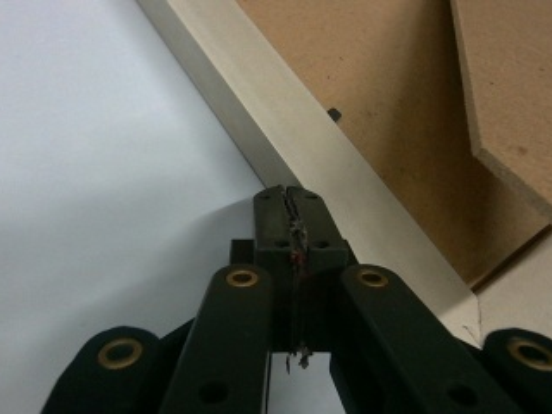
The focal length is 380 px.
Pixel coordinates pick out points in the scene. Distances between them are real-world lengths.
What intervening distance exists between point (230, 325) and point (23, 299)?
6.5cm

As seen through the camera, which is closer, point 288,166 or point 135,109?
point 288,166

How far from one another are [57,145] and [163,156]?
3.3cm

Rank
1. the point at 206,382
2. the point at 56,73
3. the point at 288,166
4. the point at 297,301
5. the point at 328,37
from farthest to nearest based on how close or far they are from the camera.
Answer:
the point at 328,37
the point at 56,73
the point at 288,166
the point at 297,301
the point at 206,382

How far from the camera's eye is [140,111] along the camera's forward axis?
128mm

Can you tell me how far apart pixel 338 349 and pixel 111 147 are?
9.2 cm

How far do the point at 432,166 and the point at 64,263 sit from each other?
0.481 ft

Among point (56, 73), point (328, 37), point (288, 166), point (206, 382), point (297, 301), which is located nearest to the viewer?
point (206, 382)

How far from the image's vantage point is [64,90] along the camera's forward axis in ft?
0.40

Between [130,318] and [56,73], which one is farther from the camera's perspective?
[56,73]

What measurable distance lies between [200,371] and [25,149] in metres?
0.10

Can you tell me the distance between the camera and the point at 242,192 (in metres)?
0.11

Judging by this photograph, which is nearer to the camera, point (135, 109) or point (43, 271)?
point (43, 271)

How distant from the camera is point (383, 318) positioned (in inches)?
2.46

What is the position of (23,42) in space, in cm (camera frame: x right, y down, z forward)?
(-9.0, -5.9, 12.6)

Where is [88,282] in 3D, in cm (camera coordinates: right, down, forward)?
(-5.0, 2.0, 9.6)

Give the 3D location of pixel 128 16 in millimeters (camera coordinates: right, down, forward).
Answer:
(-59, -77, 146)

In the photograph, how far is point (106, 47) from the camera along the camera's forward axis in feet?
0.45

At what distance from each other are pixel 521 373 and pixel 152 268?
0.08 meters

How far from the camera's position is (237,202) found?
0.376ft

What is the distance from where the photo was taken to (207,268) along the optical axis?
0.358ft

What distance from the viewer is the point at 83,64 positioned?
130 mm

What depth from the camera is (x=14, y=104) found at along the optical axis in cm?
11.6
